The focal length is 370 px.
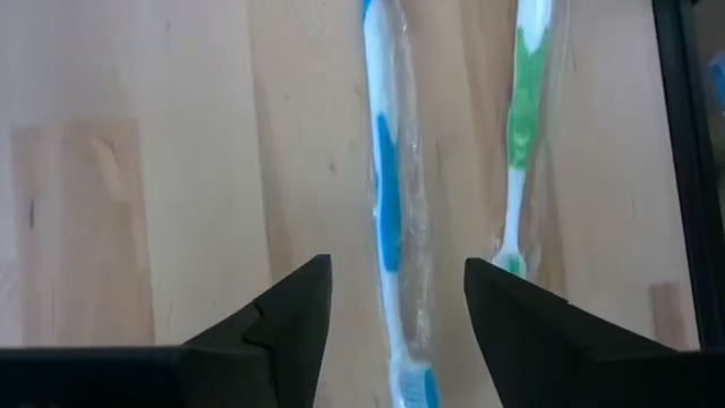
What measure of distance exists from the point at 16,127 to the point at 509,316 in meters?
0.218

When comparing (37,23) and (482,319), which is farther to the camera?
(37,23)

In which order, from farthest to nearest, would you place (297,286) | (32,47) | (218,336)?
(32,47)
(297,286)
(218,336)

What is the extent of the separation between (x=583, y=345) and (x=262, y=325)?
0.054 meters

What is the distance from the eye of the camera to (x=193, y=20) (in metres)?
0.181

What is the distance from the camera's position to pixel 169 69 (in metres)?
0.179

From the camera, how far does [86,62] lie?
0.171 metres

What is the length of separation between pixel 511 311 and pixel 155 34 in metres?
0.197

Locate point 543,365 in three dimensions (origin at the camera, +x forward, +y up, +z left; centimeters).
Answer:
(6.8, -2.9, -3.3)

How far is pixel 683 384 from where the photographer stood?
4.1 centimetres

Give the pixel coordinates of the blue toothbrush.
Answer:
(386, 215)

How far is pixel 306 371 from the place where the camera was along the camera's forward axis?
7.9cm

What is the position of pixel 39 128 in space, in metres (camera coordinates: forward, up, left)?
(0.168, 0.037, 0.151)

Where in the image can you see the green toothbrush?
(521, 147)

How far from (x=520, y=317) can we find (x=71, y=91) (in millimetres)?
209

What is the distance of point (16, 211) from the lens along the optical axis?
166 mm

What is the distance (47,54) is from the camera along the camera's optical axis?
0.168 metres

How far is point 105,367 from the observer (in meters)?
0.035

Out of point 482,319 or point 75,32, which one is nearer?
point 482,319
